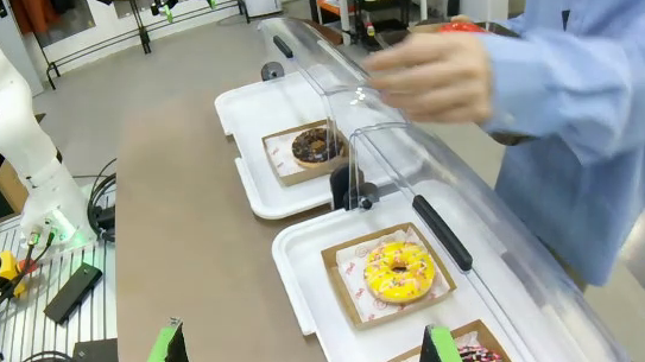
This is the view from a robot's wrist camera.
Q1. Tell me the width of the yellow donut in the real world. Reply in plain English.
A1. The real-world width of the yellow donut is close to 93 mm.

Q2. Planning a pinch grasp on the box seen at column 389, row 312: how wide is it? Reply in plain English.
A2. From the image, the width of the box seen at column 389, row 312 is estimated at 145 mm.

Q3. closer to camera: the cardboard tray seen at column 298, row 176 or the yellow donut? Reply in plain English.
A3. From the camera's viewpoint, the closer of the cardboard tray seen at column 298, row 176 and the yellow donut is the yellow donut.

